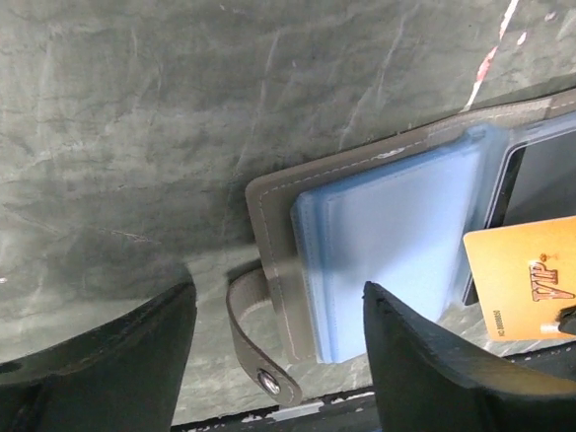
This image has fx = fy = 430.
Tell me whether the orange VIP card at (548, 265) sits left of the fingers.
No.

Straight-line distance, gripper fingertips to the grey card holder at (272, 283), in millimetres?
13 mm.

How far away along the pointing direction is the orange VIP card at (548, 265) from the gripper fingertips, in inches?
0.7 in.

